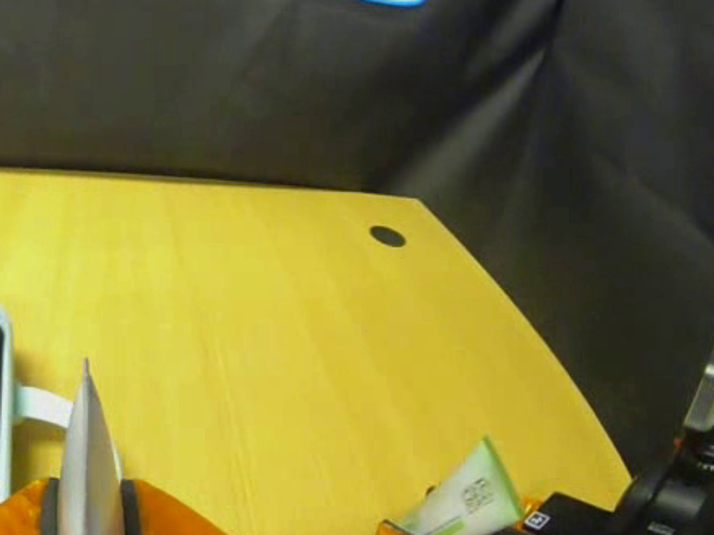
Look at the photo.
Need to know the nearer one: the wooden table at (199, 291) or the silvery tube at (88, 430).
the silvery tube
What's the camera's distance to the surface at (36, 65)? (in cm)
51.0 cm
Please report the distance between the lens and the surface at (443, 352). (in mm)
565 mm
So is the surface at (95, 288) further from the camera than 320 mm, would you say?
yep
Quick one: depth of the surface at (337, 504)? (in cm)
35.5 cm
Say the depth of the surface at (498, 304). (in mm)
697 mm
